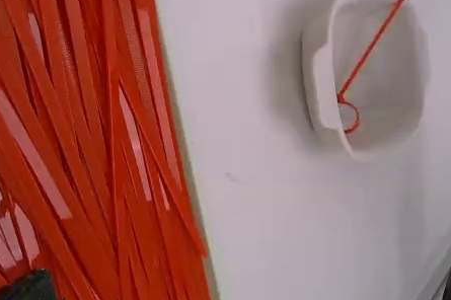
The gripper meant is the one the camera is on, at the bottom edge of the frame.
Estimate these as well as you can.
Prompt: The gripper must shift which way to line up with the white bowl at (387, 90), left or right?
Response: right

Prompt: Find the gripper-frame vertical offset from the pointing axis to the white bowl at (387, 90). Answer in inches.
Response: 3 down

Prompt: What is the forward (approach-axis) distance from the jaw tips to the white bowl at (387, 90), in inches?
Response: 14

